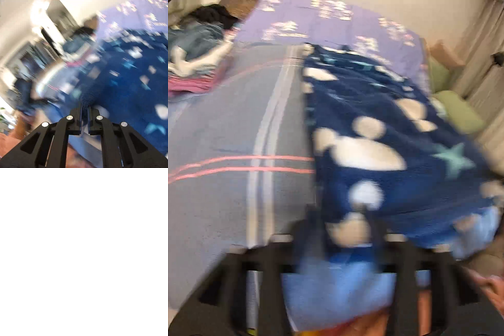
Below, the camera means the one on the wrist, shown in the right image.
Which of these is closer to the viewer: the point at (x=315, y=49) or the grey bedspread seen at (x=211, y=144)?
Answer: the grey bedspread seen at (x=211, y=144)
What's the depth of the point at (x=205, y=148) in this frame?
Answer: 5.4 inches
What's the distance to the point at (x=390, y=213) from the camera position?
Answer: 4.4 inches
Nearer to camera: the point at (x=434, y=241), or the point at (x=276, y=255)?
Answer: the point at (x=276, y=255)
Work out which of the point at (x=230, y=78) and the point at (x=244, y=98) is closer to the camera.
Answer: the point at (x=244, y=98)
